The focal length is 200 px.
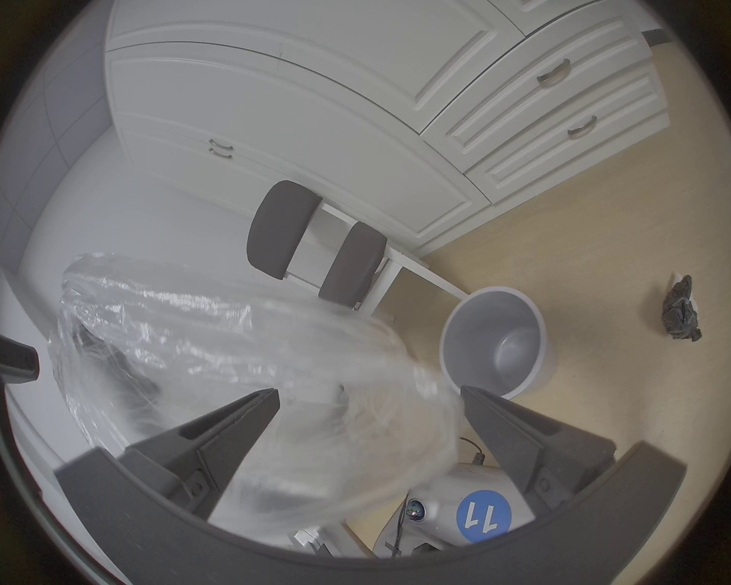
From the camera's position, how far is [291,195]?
66.4 cm

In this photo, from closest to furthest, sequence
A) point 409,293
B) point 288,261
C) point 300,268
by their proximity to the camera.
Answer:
point 288,261
point 409,293
point 300,268

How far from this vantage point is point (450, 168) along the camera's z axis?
0.53 metres

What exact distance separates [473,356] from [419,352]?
0.35 m

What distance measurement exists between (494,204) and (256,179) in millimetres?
953

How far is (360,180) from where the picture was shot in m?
0.65

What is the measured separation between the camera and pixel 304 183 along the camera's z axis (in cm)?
69.6

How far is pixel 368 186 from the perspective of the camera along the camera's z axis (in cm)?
67.0

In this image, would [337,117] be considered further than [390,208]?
No

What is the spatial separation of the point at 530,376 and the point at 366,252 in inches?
17.06

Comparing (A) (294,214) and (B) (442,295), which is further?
(B) (442,295)

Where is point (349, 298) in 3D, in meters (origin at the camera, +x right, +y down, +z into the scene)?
(-0.039, 0.012, 0.492)

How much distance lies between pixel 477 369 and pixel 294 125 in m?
0.88

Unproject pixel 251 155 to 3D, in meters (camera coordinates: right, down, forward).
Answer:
(-0.426, -0.516, 0.583)

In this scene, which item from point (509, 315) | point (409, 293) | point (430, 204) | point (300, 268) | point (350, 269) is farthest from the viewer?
point (300, 268)

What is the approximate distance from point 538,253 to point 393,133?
563 mm

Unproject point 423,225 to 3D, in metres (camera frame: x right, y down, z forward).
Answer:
(0.250, -0.290, 0.798)

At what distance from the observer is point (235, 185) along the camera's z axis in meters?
0.73

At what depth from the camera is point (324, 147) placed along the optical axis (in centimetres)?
54.4

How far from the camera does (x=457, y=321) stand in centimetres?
43.4

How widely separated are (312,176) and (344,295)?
1.604 feet

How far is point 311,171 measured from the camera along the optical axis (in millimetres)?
641

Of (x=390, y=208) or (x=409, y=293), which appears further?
(x=409, y=293)
